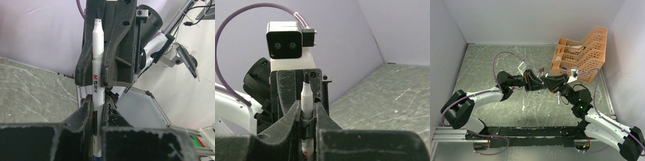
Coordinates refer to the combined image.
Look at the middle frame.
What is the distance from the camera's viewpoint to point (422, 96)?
595 millimetres

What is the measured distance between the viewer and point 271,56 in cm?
21.1

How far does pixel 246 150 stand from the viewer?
3.7 centimetres

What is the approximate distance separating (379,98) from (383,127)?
169 millimetres

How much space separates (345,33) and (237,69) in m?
0.529

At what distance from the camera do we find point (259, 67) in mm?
273

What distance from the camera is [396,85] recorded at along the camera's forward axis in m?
0.730

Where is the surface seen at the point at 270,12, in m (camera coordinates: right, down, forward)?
(-0.220, -0.286, 0.716)

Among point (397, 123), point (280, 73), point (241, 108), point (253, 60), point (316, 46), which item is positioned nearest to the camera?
point (280, 73)

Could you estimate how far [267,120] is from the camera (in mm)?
303

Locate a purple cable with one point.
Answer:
[218,32]

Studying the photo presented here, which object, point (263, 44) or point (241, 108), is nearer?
point (241, 108)

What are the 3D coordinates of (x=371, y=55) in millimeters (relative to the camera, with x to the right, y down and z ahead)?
(271, -139, 949)

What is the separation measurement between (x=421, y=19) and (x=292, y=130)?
28.96 inches

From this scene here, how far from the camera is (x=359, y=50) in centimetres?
91.2

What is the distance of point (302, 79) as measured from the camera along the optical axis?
20.0 centimetres

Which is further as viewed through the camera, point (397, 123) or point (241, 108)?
point (397, 123)

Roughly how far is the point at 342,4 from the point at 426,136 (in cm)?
66.9
